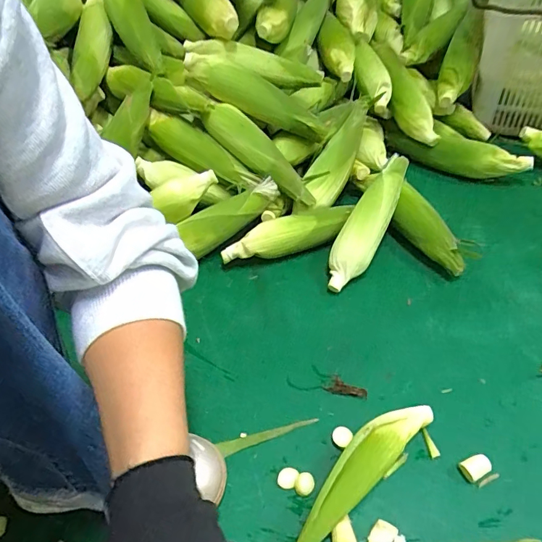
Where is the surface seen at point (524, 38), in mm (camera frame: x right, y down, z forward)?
(518, -475, 879)

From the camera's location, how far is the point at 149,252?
28.9cm

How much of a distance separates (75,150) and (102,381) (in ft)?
0.458

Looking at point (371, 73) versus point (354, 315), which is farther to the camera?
point (371, 73)

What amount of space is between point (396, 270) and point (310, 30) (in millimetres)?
652

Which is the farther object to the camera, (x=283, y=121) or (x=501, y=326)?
(x=283, y=121)

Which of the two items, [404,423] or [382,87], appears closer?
[404,423]

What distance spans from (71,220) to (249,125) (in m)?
0.540

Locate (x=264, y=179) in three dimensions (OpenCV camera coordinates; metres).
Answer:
(-0.011, -0.155, 0.734)

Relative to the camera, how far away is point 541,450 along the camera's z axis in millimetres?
487

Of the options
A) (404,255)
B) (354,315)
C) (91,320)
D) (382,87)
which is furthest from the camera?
(382,87)

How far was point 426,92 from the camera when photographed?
904 millimetres

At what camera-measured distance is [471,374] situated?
553mm

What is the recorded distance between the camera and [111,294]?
0.930ft

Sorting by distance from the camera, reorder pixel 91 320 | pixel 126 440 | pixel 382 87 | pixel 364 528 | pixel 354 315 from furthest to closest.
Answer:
pixel 382 87
pixel 354 315
pixel 364 528
pixel 91 320
pixel 126 440

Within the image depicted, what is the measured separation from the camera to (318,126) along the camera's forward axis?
2.446 feet

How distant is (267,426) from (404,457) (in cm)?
16.2

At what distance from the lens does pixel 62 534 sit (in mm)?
461

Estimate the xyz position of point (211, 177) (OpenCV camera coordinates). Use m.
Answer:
(-0.099, -0.156, 0.718)

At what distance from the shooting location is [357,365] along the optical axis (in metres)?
0.579

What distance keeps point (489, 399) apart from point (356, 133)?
0.482m

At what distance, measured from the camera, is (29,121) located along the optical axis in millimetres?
225
